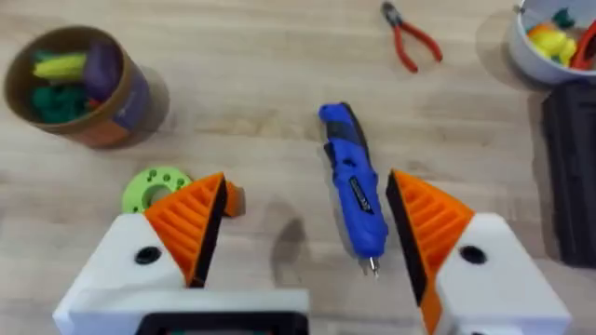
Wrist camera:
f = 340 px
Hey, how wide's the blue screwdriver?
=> 1.9 inches
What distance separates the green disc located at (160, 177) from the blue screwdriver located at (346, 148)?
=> 9.3 inches
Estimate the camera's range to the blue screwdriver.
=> 16.7 inches
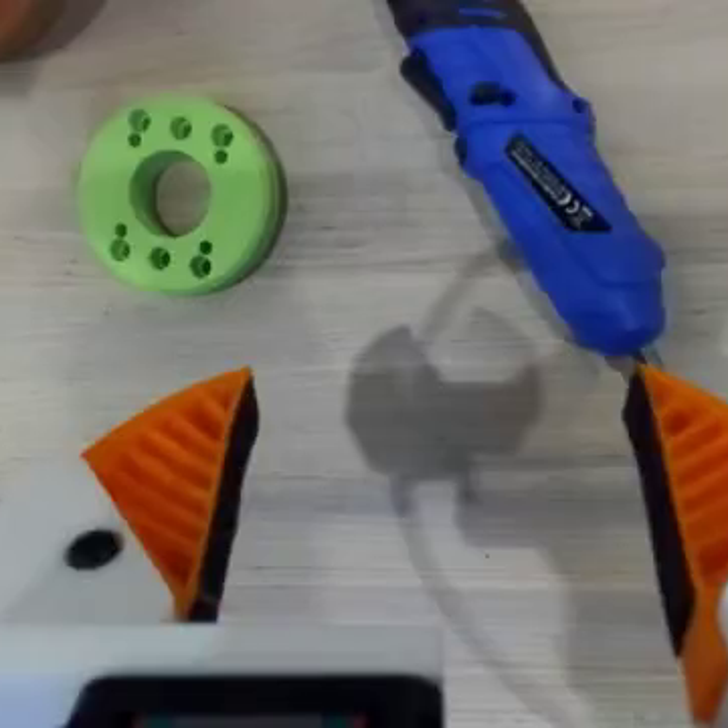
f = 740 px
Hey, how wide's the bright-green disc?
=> 3.6 inches
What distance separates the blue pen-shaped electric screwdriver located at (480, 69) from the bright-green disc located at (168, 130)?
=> 5.5 inches
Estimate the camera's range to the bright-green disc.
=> 12.7 inches
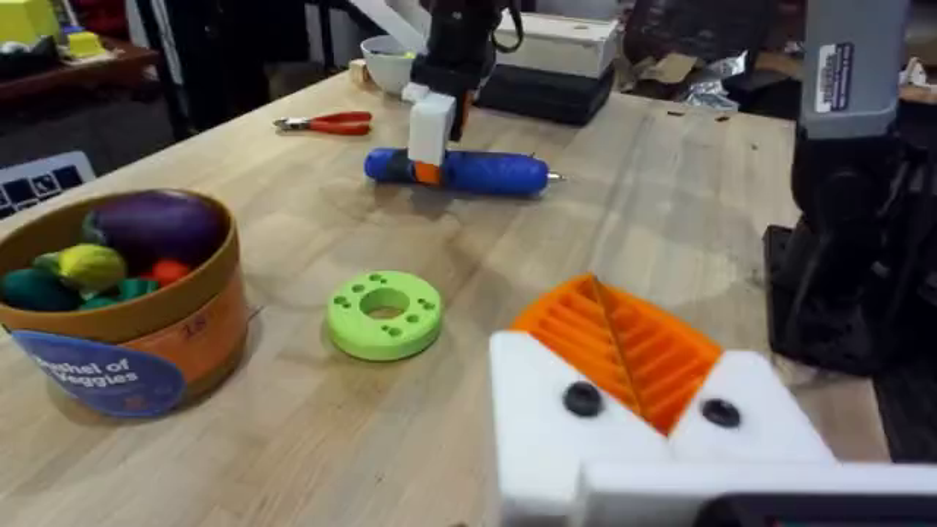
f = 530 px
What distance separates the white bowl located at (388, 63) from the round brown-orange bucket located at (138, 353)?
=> 24.3 inches
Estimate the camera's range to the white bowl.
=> 31.5 inches
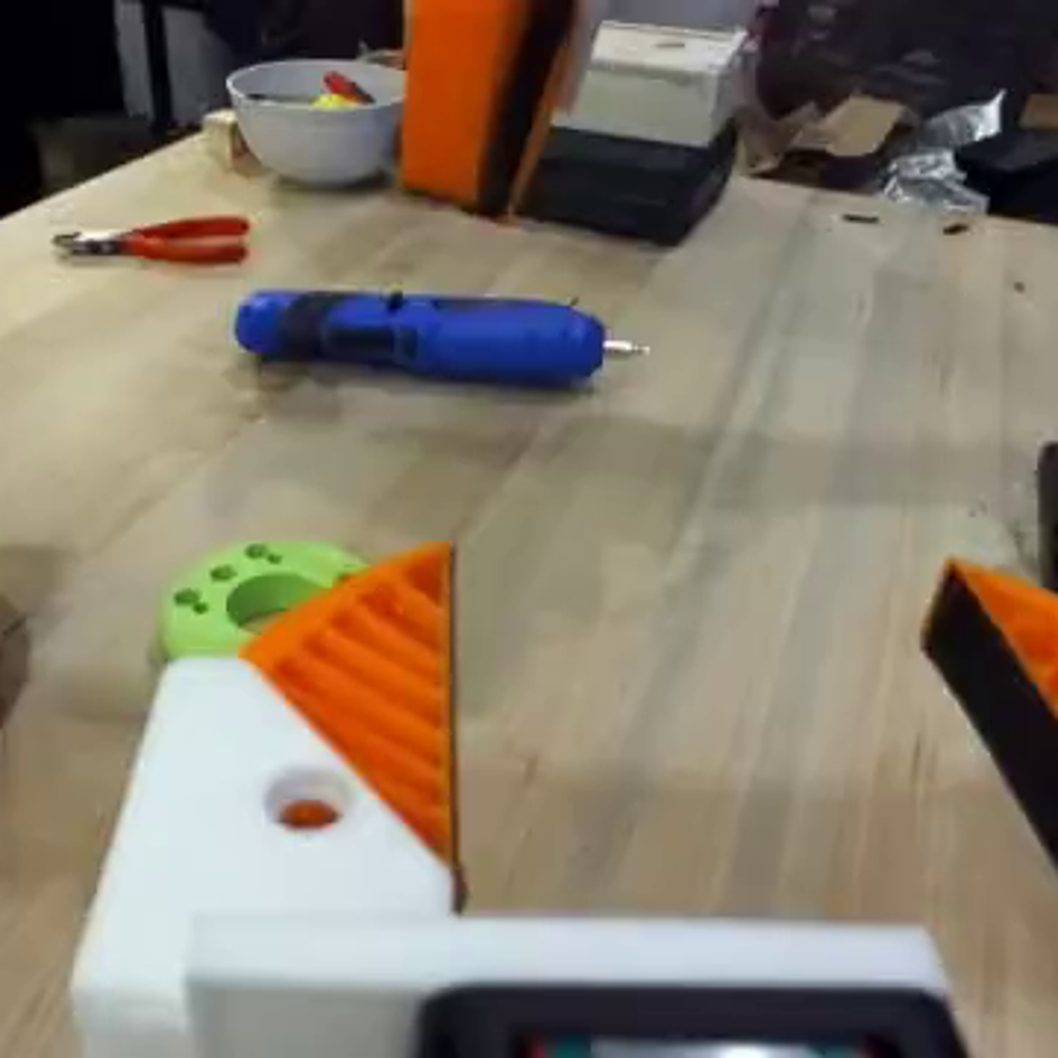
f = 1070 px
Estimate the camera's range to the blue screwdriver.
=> 22.6 inches
